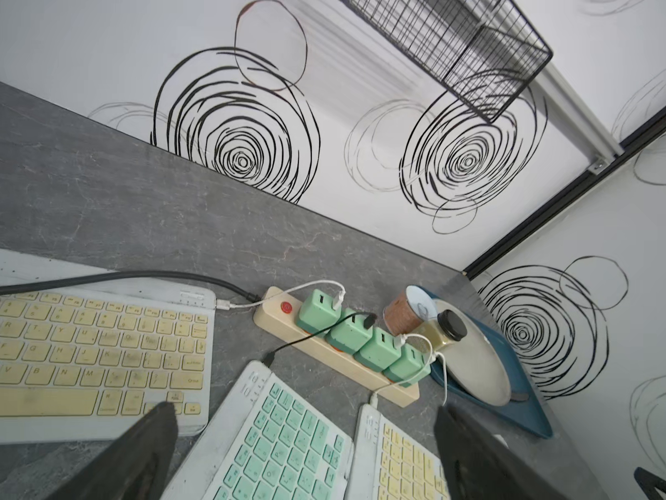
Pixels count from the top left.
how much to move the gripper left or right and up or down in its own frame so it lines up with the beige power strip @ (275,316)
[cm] left: 3.9, down: 13.3
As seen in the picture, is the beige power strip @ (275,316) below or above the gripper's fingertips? above
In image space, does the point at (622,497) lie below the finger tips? yes
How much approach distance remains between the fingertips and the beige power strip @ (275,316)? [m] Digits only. 0.211
